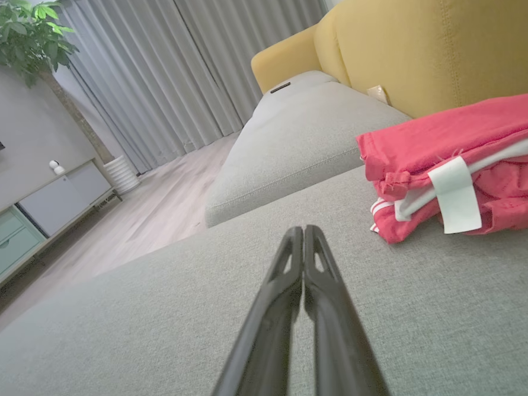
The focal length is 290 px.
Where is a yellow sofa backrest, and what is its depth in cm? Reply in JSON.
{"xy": [458, 39], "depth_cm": 48.9}
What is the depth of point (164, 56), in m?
3.374
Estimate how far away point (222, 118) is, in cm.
372.7
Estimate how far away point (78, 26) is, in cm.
319.4
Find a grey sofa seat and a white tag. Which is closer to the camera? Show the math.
Grey sofa seat: pixel (527, 315), depth: about 16.6 cm
White tag: pixel (451, 180), depth: about 21.2 cm
Depths: 16.6 < 21.2
Closer to the camera: grey sofa seat
